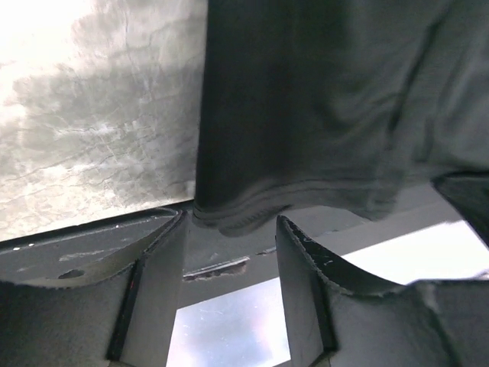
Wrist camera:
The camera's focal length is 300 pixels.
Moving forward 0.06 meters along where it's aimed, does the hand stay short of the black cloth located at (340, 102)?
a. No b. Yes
a
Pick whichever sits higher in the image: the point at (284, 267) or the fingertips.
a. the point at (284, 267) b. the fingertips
b
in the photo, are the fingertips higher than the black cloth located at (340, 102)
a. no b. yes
a
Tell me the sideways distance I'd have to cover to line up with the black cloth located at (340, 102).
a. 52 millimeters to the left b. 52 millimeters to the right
b
